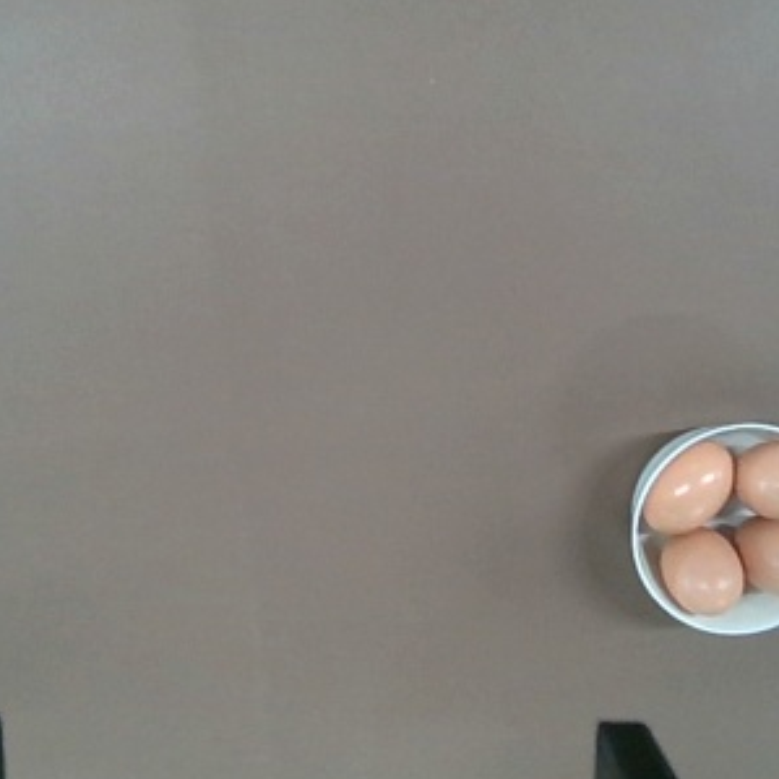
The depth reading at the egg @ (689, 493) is 0.542 metres.
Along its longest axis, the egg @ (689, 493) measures 0.058 metres.
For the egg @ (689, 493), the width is 0.036 metres.
